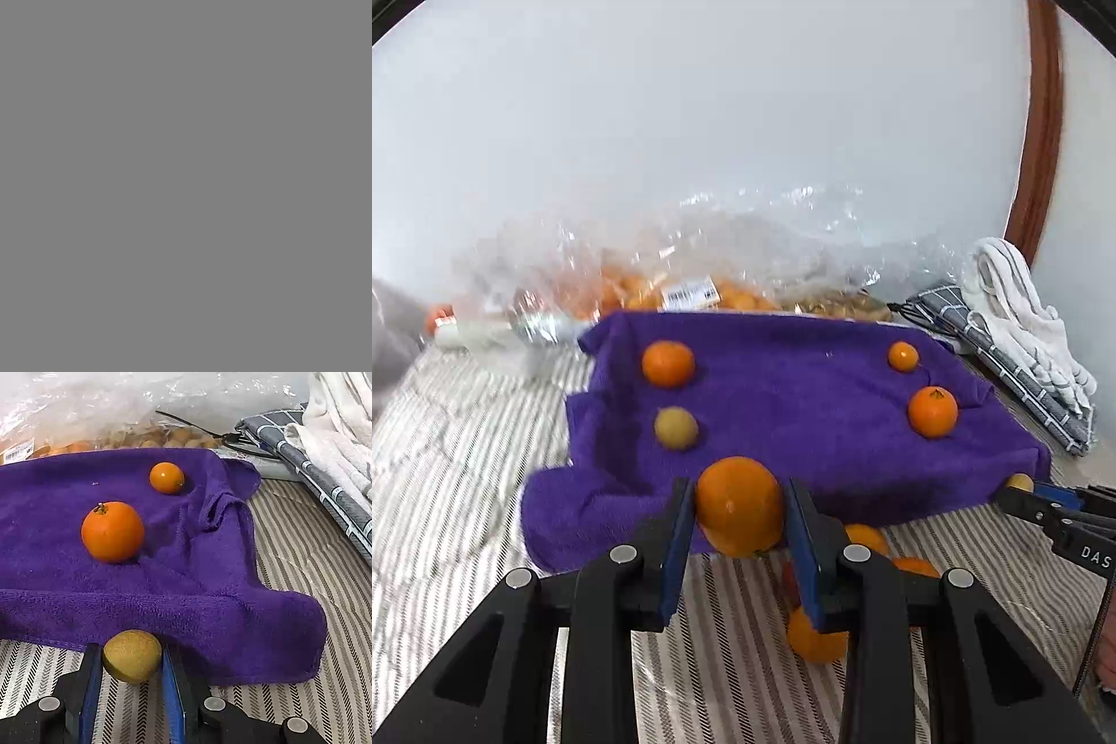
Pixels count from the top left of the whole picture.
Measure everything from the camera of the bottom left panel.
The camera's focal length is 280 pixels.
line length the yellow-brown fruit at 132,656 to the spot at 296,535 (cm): 18
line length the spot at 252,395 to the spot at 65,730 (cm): 36
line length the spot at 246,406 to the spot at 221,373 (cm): 6
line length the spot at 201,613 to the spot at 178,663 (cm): 3
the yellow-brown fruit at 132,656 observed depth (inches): 4
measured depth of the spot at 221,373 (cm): 27
